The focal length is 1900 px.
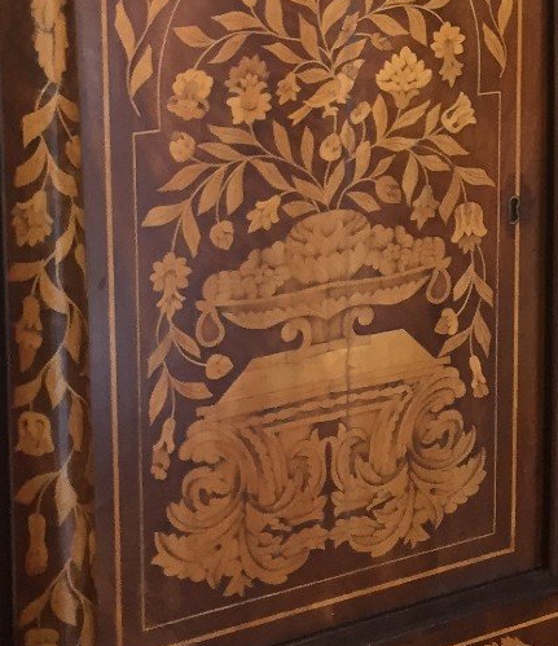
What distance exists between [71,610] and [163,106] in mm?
438

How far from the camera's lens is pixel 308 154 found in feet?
5.66

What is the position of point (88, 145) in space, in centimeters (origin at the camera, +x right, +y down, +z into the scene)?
(-16, -15, 161)

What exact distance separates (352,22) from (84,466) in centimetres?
47

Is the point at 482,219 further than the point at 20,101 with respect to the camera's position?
Yes

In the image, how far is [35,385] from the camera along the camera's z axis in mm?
1586

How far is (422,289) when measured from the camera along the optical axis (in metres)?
1.82

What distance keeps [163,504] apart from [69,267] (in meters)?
0.27

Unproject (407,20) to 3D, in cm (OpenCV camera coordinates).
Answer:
(12, -28, 175)

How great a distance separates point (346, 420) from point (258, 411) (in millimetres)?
99

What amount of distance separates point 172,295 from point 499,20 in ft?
1.37

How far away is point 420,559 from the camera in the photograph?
1.89 metres

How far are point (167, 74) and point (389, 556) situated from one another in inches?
21.3

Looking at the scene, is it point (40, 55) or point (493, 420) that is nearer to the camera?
point (40, 55)

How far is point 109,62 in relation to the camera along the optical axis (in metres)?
1.60

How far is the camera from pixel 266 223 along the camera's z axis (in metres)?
1.72

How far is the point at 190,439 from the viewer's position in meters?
1.73

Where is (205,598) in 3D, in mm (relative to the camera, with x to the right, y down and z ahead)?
(-68, 256, 1773)

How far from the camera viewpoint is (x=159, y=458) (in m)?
1.72

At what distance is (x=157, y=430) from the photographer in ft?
5.61

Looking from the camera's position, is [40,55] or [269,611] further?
[269,611]
